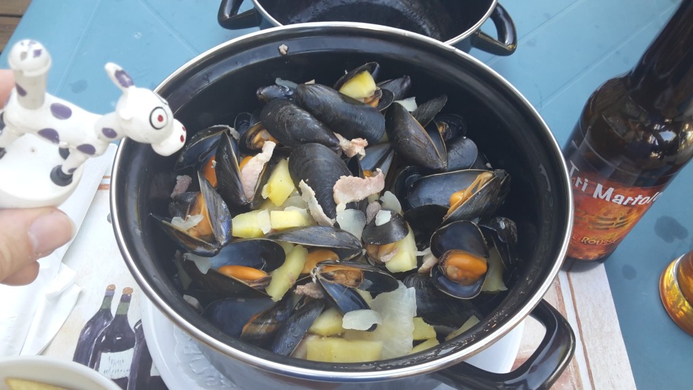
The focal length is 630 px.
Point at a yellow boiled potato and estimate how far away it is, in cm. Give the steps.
Pixel: (343, 350)
Edge pixels: (308, 349), (382, 351)
Apparent span = √((382 − 308)² + (351 − 349)²) = 74 px
Actual span ≈ 3.6 cm
Distance = focal length × actual span / apparent span = 630 × 3.6 / 74 = 30.6 cm
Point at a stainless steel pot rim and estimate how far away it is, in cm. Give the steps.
Pixel: (380, 372)
Edge pixels: (120, 250), (571, 212)
Apparent span = √((571 − 120)² + (250 − 212)²) = 453 px
Actual span ≈ 19.1 cm
Distance = focal length × actual span / apparent span = 630 × 19.1 / 453 = 26.6 cm
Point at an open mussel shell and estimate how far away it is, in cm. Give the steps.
Pixel: (237, 256)
Edge pixels: (193, 281), (284, 253)
Apparent span = √((284 − 193)² + (281 − 253)²) = 95 px
Actual span ≈ 4.7 cm
Distance = focal length × actual span / apparent span = 630 × 4.7 / 95 = 31.2 cm
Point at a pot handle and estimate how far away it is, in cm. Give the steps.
Pixel: (529, 369)
Edge pixels: (455, 387), (574, 336)
Apparent span = √((574 − 455)² + (387 − 336)²) = 129 px
Actual span ≈ 6.1 cm
Distance = focal length × actual span / apparent span = 630 × 6.1 / 129 = 29.8 cm
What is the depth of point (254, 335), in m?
0.302
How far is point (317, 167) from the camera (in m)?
0.322
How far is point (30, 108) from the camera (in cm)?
21.2
